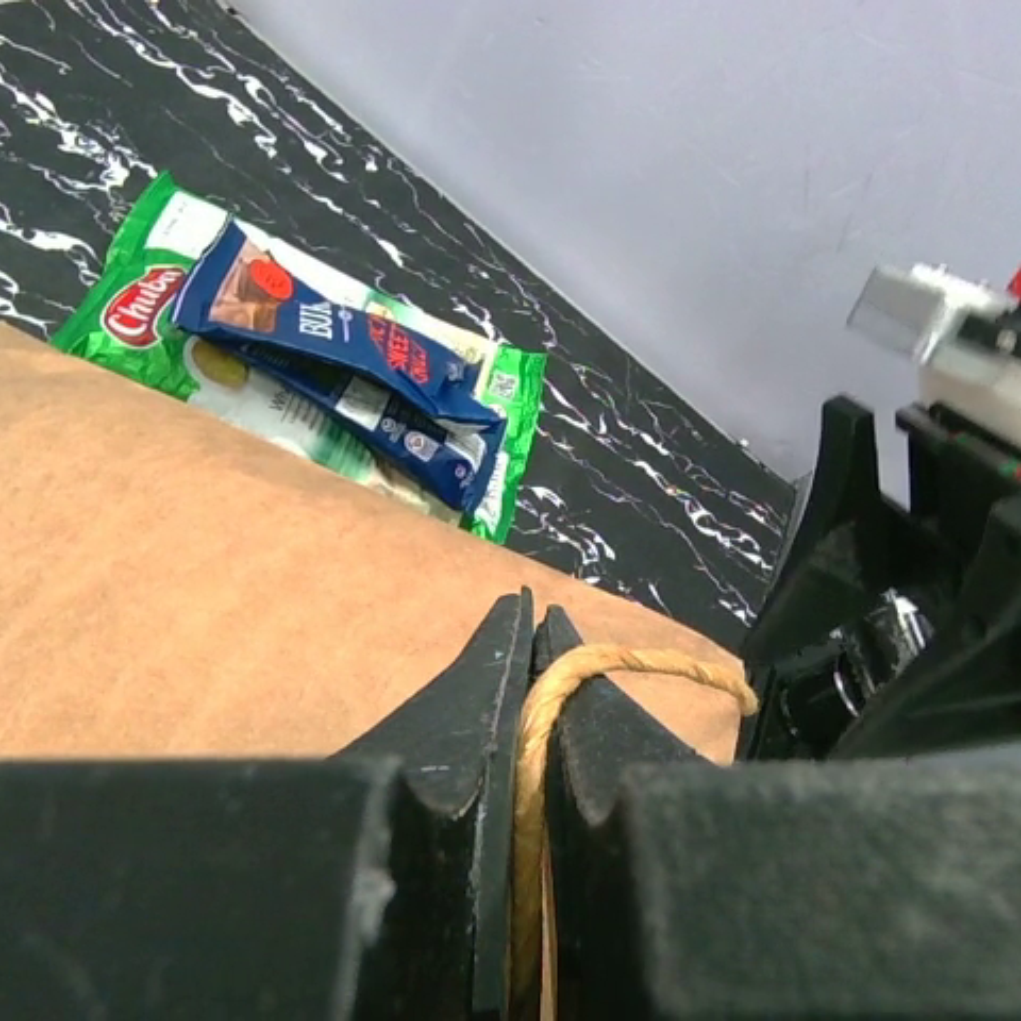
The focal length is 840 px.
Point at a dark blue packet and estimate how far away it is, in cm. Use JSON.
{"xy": [239, 298], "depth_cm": 47.7}
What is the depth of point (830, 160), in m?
0.636
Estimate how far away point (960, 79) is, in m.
0.575
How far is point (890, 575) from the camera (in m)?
0.357
